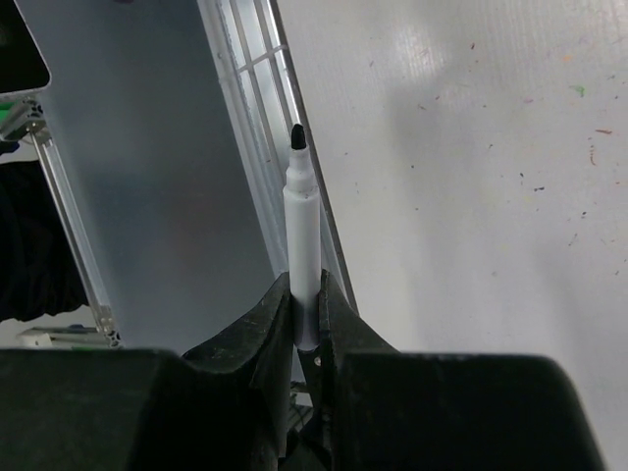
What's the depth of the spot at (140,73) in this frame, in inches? 19 in
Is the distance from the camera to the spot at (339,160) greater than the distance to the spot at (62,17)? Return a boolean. false
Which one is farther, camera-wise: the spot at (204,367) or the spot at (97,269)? the spot at (97,269)
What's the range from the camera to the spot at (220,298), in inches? 20 in
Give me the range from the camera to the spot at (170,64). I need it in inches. 18 in
